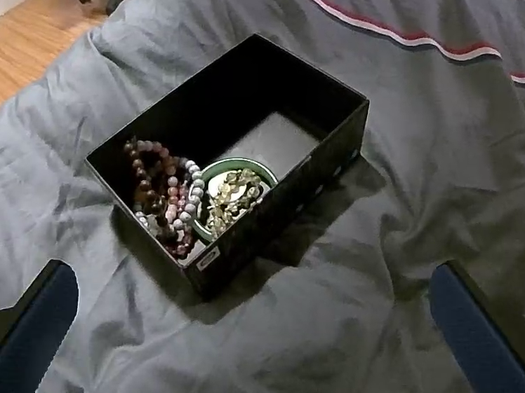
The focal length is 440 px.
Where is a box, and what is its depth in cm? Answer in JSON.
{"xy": [257, 104], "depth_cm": 39.2}
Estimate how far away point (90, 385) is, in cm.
24.0
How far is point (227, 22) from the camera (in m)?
0.40
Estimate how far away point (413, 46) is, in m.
0.42
